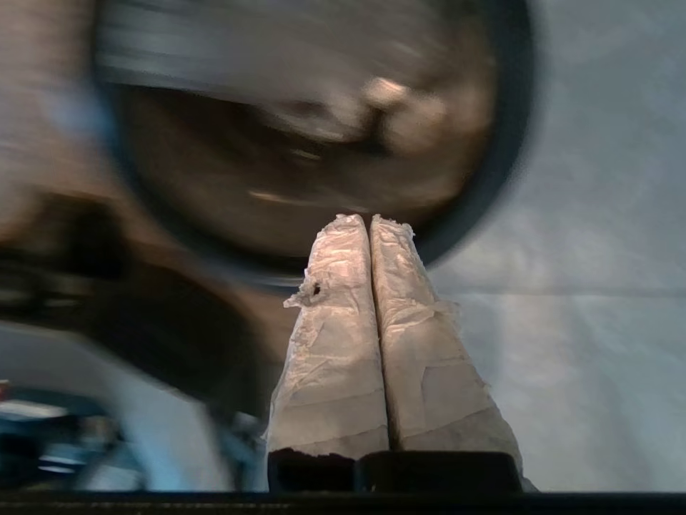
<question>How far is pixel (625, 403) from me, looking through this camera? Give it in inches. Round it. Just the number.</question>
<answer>33</answer>
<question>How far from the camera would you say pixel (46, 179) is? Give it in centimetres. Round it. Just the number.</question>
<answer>59</answer>
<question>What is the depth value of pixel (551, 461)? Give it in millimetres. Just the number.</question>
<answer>957</answer>
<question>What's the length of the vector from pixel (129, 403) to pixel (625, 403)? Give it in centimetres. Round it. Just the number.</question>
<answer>81</answer>
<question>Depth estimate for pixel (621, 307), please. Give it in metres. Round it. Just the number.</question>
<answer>0.69</answer>
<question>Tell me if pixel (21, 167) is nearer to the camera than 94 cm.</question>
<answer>yes</answer>
